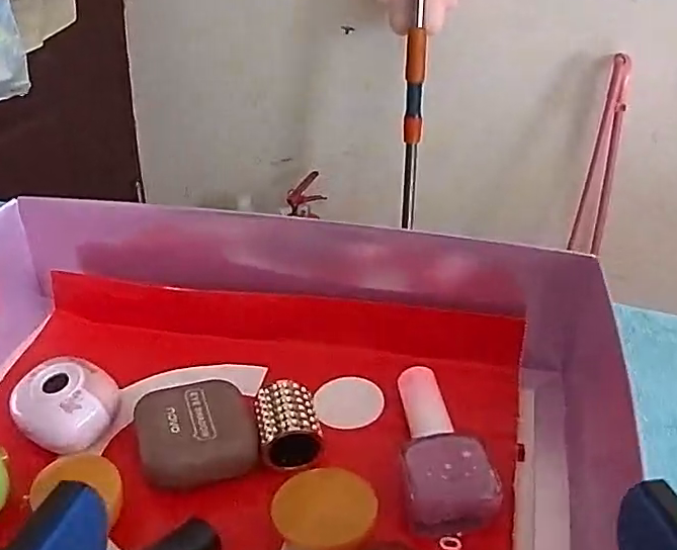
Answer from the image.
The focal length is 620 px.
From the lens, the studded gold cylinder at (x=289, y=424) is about 0.23 m away.
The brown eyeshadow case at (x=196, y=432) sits 0.24 m from the camera.
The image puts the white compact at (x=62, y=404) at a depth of 0.24 m.
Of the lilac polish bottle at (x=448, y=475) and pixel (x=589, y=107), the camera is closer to the lilac polish bottle at (x=448, y=475).
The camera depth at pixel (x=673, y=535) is 0.08 m.
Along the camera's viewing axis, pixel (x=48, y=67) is 1.09 m out.
